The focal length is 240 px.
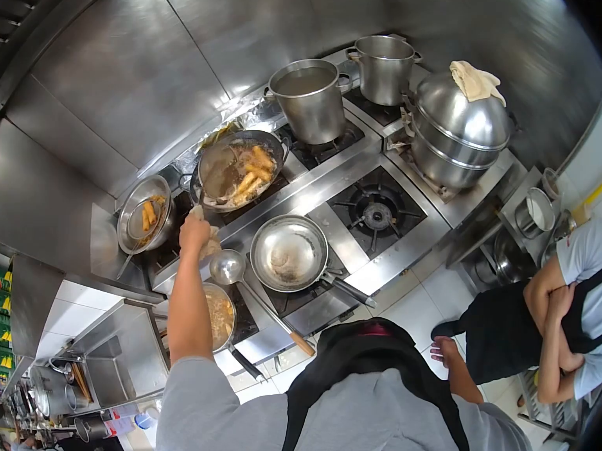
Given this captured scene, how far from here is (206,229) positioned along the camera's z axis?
0.586 meters

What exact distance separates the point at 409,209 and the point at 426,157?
22.7 cm

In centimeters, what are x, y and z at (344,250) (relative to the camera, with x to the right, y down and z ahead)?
(16.2, 9.1, 88.9)

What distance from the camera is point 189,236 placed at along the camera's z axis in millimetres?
540

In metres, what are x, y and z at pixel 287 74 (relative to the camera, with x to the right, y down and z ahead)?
(-0.036, -0.581, 0.798)

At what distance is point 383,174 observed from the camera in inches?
38.95

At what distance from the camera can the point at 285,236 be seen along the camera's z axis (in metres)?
0.930

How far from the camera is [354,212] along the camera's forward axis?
38.47 inches

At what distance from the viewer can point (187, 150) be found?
94.1cm

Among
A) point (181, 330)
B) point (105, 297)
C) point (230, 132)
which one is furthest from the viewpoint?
point (230, 132)

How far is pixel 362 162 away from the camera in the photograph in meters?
0.989

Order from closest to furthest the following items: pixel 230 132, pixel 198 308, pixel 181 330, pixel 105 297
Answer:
pixel 181 330 < pixel 198 308 < pixel 105 297 < pixel 230 132

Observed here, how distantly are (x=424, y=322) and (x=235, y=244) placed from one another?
1289 millimetres

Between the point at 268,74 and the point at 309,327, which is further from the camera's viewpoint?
the point at 268,74

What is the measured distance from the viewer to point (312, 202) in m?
1.035

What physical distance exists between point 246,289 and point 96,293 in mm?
621

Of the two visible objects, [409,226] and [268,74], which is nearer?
[409,226]

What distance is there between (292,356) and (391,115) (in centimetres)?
163.2

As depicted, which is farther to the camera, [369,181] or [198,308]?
[369,181]

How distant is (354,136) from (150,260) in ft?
3.503

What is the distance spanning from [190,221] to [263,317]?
47.4 cm

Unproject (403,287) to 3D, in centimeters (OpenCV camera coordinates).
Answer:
(73.4, 43.0, 156.1)

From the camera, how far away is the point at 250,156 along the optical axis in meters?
0.928
